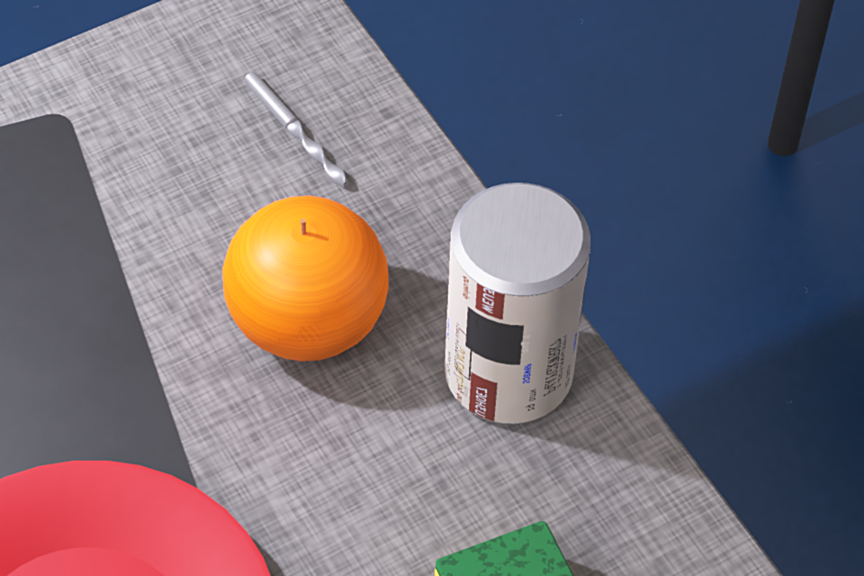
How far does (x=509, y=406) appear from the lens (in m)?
1.110

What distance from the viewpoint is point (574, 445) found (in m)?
1.122

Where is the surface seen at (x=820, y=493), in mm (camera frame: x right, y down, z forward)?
(316, 167, 1809)

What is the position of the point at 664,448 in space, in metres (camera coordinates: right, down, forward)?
(0.117, 0.081, 1.122)

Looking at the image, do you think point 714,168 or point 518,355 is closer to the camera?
point 518,355

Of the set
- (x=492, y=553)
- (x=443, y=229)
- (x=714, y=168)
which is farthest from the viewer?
(x=714, y=168)

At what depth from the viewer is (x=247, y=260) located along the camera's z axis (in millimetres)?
1100

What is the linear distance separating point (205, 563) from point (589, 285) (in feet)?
2.956

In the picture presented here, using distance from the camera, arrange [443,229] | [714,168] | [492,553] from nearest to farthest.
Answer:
1. [492,553]
2. [443,229]
3. [714,168]

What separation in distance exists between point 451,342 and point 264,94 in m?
0.219

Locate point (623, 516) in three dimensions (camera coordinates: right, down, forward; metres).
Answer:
(0.095, 0.113, 1.099)

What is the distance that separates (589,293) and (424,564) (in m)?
0.858

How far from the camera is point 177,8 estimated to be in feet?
4.216

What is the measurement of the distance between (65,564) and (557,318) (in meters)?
0.265

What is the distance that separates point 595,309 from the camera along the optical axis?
1909 mm

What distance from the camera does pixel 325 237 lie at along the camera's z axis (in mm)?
1098

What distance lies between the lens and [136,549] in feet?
3.530

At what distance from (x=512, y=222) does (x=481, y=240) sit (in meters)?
0.018

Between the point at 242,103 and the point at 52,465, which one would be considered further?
the point at 242,103

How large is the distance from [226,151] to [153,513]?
236mm

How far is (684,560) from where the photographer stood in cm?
108.6

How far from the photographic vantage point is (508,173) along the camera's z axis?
199.2cm
